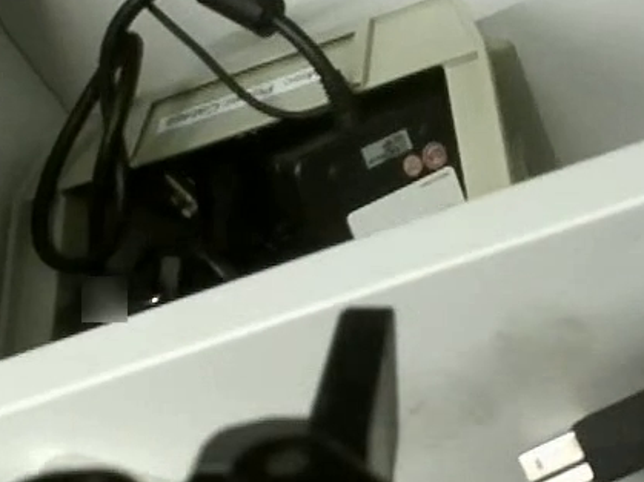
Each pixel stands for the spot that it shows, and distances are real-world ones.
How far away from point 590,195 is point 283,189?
0.26 m

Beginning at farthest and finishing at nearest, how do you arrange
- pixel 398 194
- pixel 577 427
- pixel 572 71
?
pixel 572 71 → pixel 398 194 → pixel 577 427

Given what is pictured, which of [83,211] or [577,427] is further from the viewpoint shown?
[83,211]

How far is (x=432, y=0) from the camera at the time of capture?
0.47 meters

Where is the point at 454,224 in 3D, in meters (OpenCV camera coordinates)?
(0.025, -0.003, 0.208)

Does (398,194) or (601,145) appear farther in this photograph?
(601,145)

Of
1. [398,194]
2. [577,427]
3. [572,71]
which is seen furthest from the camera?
[572,71]

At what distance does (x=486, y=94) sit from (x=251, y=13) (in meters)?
0.10

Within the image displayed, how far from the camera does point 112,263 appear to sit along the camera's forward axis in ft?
1.54

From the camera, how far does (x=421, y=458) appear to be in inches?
8.95

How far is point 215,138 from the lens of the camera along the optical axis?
465 mm

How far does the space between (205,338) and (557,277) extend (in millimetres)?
68

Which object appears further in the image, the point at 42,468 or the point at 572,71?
the point at 572,71

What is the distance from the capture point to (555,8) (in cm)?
49.4

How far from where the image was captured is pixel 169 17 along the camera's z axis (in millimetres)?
484

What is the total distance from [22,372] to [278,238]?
8.49 inches

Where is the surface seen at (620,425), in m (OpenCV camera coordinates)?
(0.056, 0.035, 0.208)

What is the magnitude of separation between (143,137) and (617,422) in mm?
321

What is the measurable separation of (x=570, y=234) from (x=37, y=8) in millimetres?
403

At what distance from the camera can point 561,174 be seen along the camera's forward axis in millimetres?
204

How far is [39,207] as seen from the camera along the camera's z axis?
0.49 meters

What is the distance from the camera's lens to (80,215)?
0.50m

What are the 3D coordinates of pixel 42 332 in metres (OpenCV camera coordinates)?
(-0.111, 0.038, 0.478)
